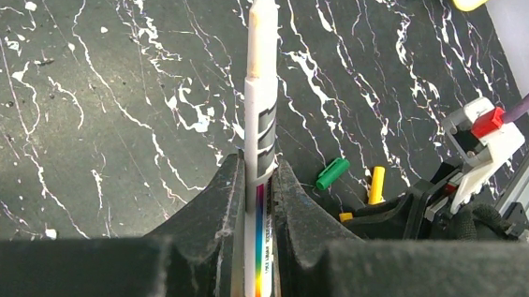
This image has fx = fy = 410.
If someone wants to set a spoon beside the green cap near (336, 168) on the same side as the gripper, which side, right or left, in the camera's view should they use?
=> left
From the camera's view, to sweep the green cap near (336, 168) away from the gripper, do you sweep to the right?
=> yes
